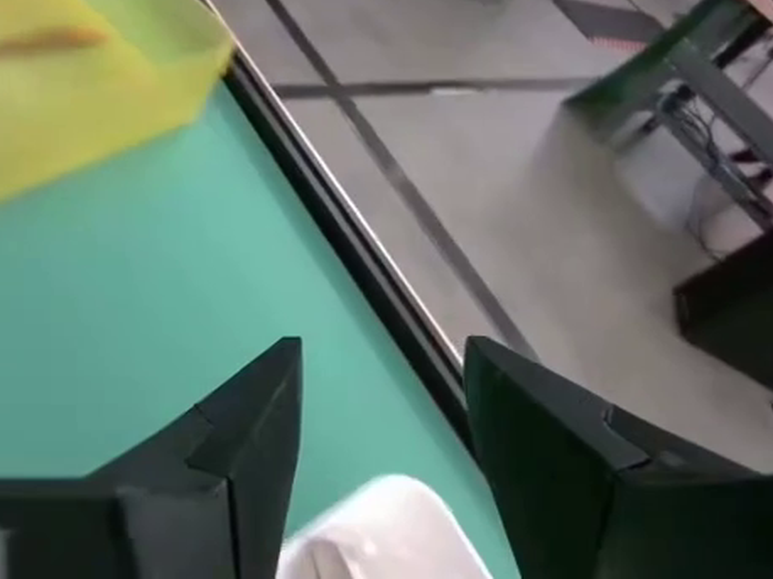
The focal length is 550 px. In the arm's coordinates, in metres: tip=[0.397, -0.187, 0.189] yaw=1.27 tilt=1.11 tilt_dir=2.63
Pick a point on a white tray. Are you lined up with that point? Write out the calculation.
White tray: at (373, 537)
Spot straight below the gripper: (207, 568)
Offset right in the picture ≈ 0.047 m
Offset up in the picture ≈ -0.001 m
Picture right, in the arm's axes = (cos(yaw), sin(yaw)) = (cos(1.27), sin(1.27)) = (0.296, 0.955)
Picture up, in the arm's axes = (-sin(yaw), cos(yaw)) = (-0.955, 0.296)
Move = offset right · picture right + offset up · picture up = 0.047 · (0.296, 0.955) + (-0.001) · (-0.955, 0.296) = (0.015, 0.045) m
New position = tip + move = (0.397, -0.187) + (0.015, 0.045) = (0.412, -0.142) m
Distance to move = √(0.015² + 0.045²) = 0.047 m
Lined up (within 0.02 m)? 0.047 ≥ 0.02, so no
